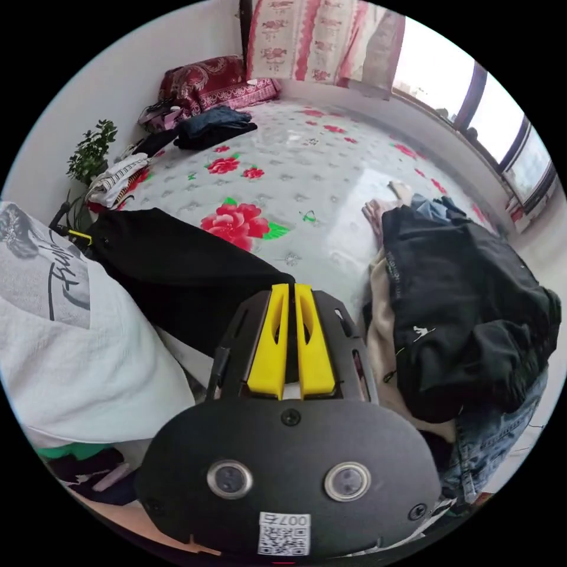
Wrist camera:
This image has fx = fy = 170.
Checking the spot at (x=364, y=228) against the spot at (x=334, y=149), the one with less depth is the spot at (x=364, y=228).
Given the spot at (x=388, y=244) and the spot at (x=409, y=355), the farther one from the lens is the spot at (x=388, y=244).
The spot at (x=414, y=222) appears at a camera distance of 37.2cm.
The 3D distance between the spot at (x=388, y=244) and the spot at (x=409, y=355) comes to 32.7cm.
The spot at (x=215, y=193) sits 53.6cm from the camera.
